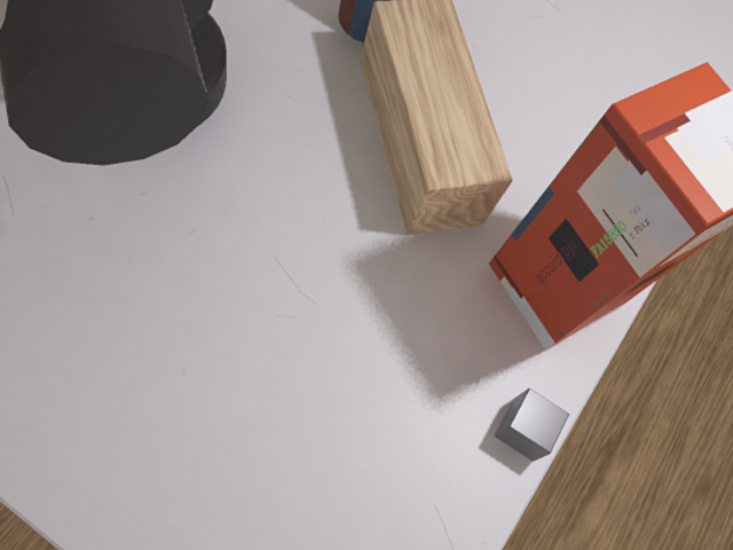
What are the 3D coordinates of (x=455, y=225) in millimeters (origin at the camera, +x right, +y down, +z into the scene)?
(65, -36, 530)

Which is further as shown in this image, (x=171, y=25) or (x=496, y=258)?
(x=496, y=258)

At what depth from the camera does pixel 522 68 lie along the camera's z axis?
0.612 metres

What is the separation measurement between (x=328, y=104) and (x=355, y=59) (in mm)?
52

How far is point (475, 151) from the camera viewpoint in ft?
1.597

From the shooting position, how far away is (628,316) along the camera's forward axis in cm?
53.3

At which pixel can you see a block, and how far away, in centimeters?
(432, 116), 49.2 centimeters

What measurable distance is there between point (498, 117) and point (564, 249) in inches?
7.22

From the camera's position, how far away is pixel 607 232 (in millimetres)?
400

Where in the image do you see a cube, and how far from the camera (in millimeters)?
[531, 425], 454 millimeters

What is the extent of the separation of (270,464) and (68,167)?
0.817 ft

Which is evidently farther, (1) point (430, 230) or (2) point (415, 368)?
(1) point (430, 230)

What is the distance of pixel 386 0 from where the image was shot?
1.790 ft

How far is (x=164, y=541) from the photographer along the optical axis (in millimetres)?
420

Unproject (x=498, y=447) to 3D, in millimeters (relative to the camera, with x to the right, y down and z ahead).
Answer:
(87, 113, 476)

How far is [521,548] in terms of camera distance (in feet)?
4.143

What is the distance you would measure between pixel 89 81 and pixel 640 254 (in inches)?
11.25

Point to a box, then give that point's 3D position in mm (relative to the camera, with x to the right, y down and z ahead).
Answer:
[624,205], at (135, -36, 380)

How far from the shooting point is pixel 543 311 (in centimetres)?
49.1

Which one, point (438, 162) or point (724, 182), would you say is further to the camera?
point (438, 162)
